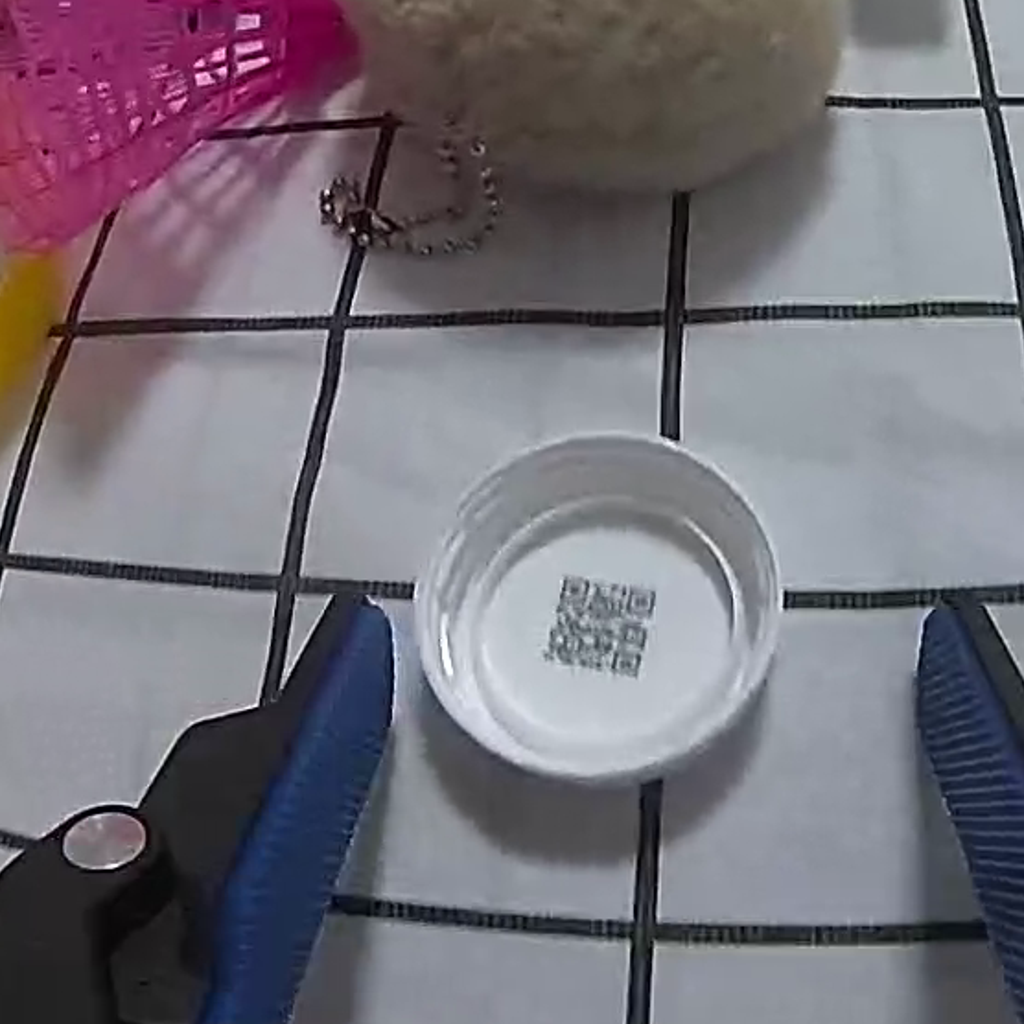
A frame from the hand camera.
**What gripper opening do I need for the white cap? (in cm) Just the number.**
4.1

